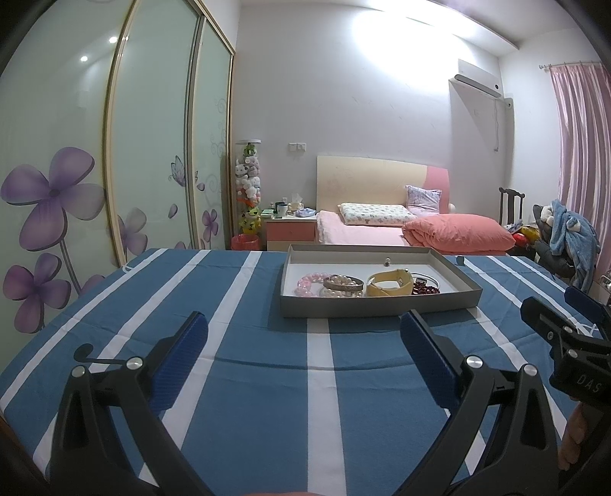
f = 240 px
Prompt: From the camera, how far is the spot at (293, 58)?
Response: 1.85 m from the camera.

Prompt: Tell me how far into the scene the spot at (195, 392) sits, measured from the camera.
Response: 0.18 m or so.

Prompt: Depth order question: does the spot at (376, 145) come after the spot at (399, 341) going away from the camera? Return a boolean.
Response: True

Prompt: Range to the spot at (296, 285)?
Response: That's 0.39 m.

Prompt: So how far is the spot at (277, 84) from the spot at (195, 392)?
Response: approx 2.54 m

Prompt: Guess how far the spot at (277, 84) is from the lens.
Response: That's 1.95 m.

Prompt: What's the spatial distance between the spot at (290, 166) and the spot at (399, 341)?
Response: My estimate is 2.20 m.

